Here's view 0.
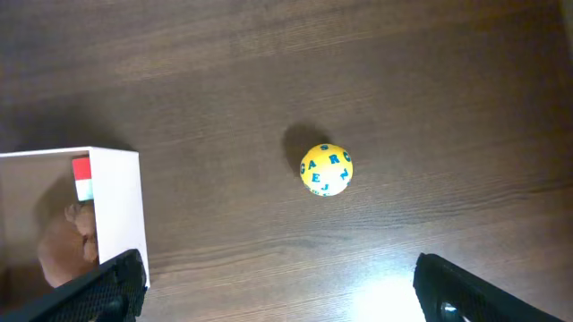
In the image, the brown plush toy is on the left.
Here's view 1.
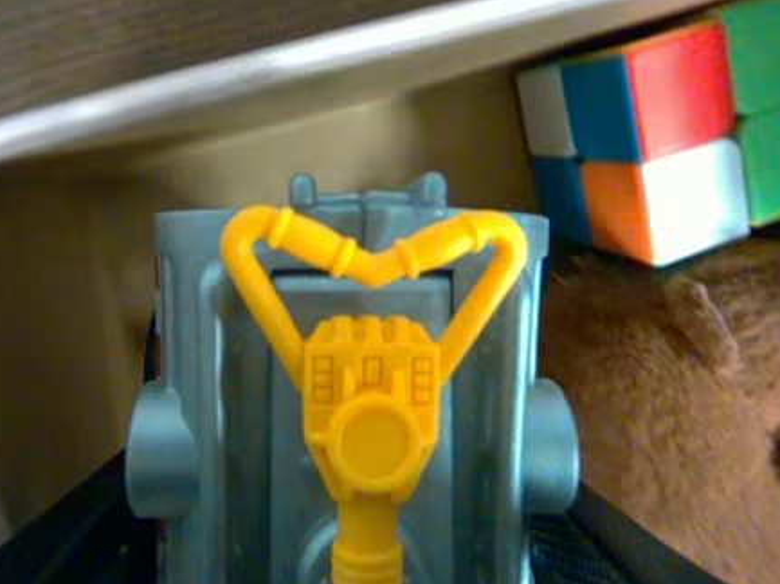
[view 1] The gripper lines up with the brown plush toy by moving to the right.
